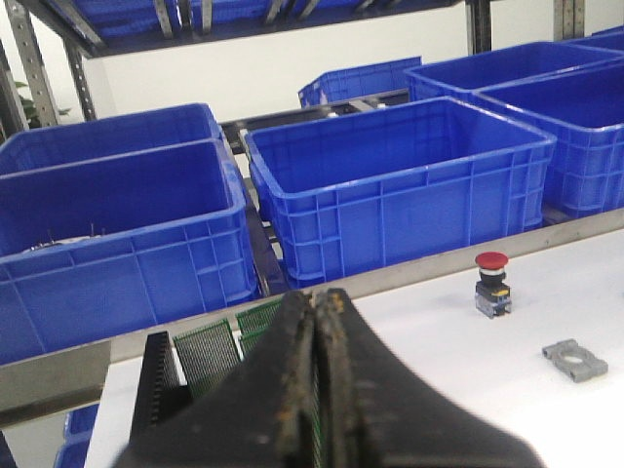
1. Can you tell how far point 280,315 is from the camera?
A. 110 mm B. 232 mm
A. 110 mm
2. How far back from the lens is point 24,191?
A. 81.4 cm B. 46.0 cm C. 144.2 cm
A. 81.4 cm
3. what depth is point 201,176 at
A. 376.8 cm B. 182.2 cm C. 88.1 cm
C. 88.1 cm
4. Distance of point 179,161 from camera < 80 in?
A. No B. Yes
B. Yes
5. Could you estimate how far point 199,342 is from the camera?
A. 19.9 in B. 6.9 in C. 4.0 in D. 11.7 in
A. 19.9 in
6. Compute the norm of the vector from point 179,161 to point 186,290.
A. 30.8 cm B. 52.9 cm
A. 30.8 cm
